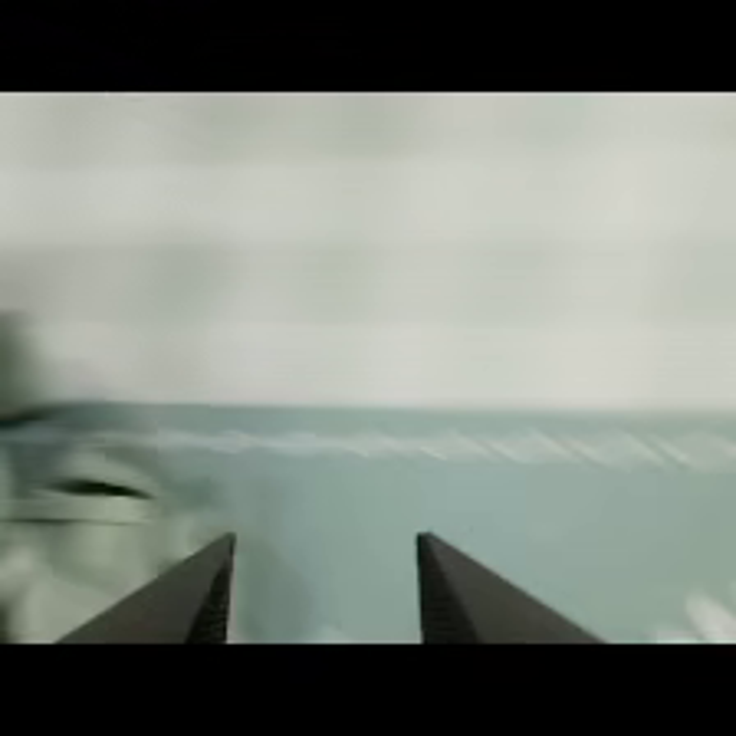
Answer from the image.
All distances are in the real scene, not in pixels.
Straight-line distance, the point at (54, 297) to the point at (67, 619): 16.8 cm.
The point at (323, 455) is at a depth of 36.6 cm.
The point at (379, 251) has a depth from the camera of 35.5 cm.
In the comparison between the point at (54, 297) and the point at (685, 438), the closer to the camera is the point at (685, 438).
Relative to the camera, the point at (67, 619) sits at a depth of 35.6 cm.
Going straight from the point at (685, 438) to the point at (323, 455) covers 16.0 cm.
